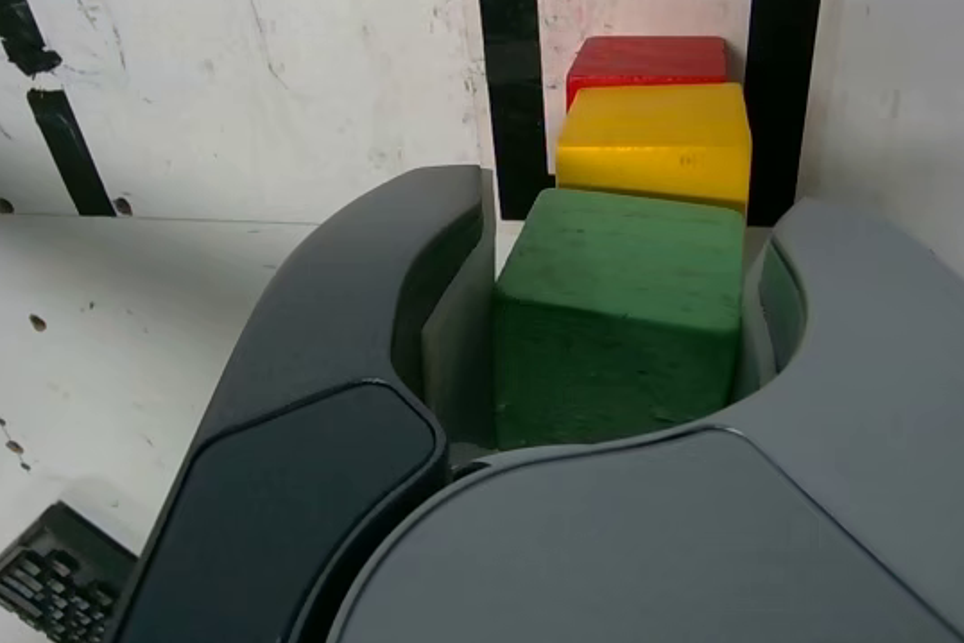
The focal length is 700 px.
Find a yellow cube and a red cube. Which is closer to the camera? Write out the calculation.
Yellow cube: pixel (642, 140), depth ~ 14.2 cm
Red cube: pixel (606, 63), depth ~ 18.5 cm
Comparison: 14.2 < 18.5
Closer to the camera: yellow cube
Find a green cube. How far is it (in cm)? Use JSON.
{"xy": [638, 359], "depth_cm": 10.8}
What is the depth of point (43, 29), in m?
0.26
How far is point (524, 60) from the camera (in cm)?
22.0
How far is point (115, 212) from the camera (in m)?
0.30
